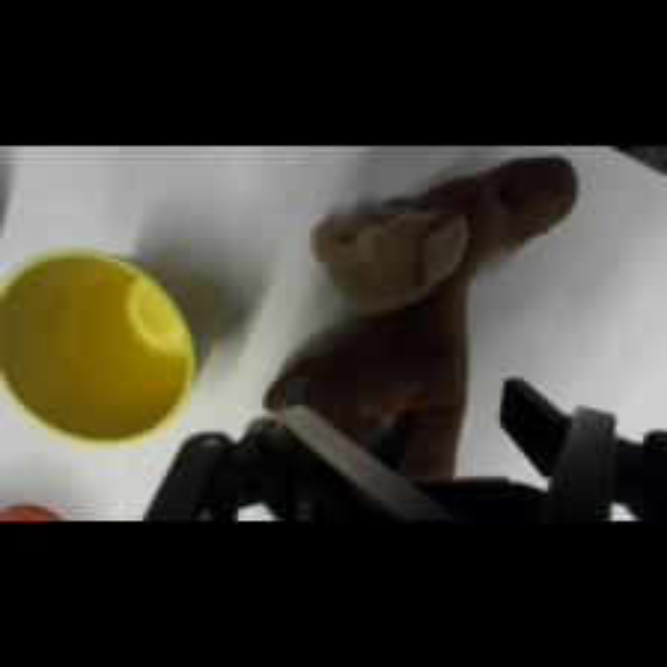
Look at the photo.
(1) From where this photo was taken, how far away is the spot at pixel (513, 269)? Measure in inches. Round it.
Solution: About 8 inches.
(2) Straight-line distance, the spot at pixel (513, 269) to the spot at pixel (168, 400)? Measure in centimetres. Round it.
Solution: About 20 centimetres.
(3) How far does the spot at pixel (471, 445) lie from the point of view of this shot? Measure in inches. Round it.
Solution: About 9 inches.
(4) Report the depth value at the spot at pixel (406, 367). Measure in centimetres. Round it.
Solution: About 17 centimetres.
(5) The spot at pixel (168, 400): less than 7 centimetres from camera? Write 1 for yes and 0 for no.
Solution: 0
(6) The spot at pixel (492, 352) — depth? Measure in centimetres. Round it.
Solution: About 22 centimetres.
